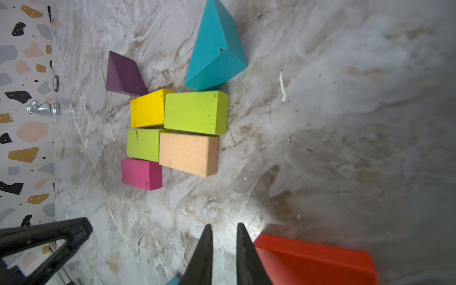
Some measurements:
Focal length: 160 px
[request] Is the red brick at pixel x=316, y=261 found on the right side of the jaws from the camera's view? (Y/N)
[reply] Y
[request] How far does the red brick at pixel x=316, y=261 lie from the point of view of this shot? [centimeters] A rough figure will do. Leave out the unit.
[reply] 8
